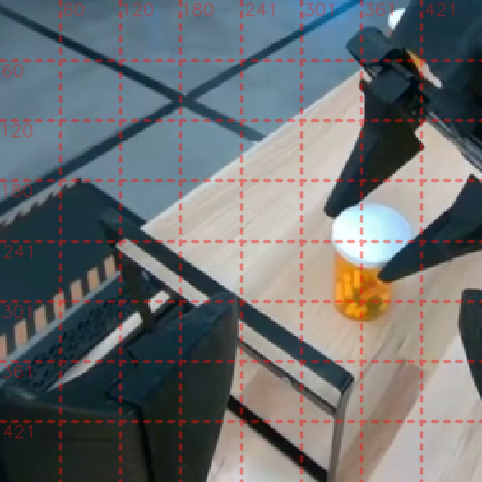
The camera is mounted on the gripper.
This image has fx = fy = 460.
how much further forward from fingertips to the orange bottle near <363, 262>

0.135 m

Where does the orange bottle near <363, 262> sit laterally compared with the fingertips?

right 0.021 m

